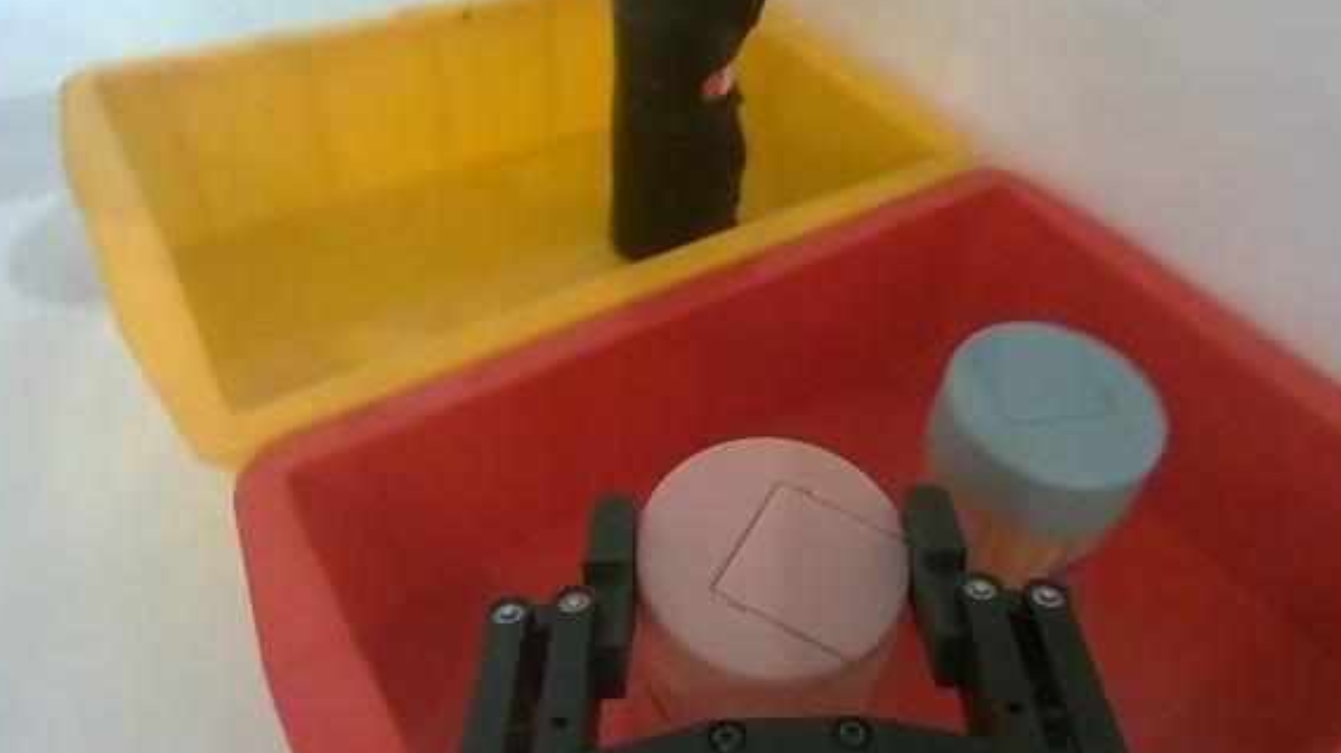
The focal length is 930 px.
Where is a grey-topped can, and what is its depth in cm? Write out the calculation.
Pixel: (1044, 428)
Opposite edges: (944, 376), (1147, 477)
Apparent size = sqrt((1147 - 944)^2 + (477 - 376)^2) = 227 px
Physical size: about 4.6 cm
Depth = focal length * physical size / apparent size = 930 * 4.6 / 227 = 18.8 cm
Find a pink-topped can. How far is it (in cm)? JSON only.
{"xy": [773, 570], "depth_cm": 16.2}
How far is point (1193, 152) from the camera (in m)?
0.256
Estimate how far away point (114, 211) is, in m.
0.253
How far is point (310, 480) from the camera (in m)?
0.198
